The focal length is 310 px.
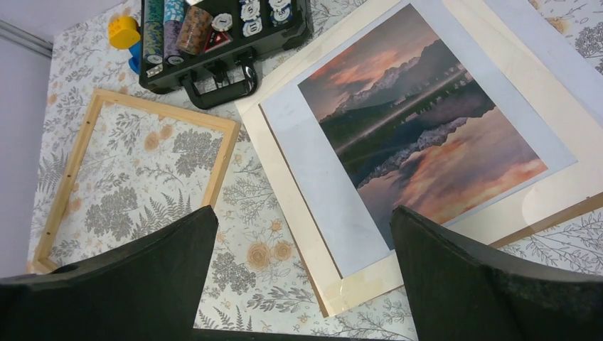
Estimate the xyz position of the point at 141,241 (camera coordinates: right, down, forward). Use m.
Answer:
(-0.051, 0.022, 0.097)

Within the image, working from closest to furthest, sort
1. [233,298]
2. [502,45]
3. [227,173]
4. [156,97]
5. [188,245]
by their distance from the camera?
[188,245] < [502,45] < [233,298] < [227,173] < [156,97]

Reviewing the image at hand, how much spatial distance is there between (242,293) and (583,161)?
46.6 cm

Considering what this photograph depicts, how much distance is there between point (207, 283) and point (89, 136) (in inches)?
18.09

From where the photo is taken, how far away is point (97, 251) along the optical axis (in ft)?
2.003

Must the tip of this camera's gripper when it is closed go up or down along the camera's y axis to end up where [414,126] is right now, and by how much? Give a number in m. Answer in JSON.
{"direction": "up", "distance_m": 0.082}

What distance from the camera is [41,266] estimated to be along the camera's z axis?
664 mm

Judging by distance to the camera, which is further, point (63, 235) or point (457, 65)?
point (63, 235)

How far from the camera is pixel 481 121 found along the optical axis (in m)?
0.376

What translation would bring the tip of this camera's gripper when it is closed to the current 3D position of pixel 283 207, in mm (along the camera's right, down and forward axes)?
(-31, 31, 313)

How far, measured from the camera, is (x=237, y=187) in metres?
0.504

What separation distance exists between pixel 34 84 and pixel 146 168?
1.665 ft

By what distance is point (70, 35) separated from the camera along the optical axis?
783 millimetres

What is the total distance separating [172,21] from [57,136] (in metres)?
0.446

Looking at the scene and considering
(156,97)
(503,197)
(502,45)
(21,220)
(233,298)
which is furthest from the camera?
(21,220)

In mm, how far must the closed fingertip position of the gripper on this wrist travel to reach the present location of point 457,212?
291

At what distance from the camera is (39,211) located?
71.0 cm

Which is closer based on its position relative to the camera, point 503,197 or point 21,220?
point 503,197

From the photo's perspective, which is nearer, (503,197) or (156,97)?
(503,197)

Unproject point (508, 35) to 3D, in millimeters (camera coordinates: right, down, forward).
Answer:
(256, -174, 380)

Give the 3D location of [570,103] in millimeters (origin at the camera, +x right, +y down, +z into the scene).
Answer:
(301, -80, 344)

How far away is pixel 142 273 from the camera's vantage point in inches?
3.23

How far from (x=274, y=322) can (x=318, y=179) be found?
0.217 metres

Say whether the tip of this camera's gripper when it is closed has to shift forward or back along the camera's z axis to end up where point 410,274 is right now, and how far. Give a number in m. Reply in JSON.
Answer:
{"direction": "back", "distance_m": 0.027}

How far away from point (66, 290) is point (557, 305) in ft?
0.283

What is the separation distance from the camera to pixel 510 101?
14.47 inches

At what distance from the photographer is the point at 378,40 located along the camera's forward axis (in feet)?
1.461
